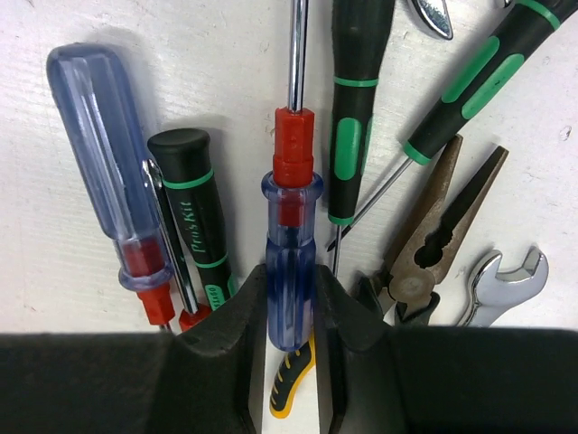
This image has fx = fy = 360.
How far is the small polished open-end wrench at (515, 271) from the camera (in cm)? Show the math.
Actual size ≈ 3.6 cm
Edges: (469, 302), (543, 254)
Apparent size = √((543 - 469)² + (302 - 254)²) = 88 px
Distance = focal length · actual size / apparent size = 360 · 3.6 / 88 = 14.7 cm
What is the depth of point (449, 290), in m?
0.16
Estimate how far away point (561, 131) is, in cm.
12.1
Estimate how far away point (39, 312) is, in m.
0.16
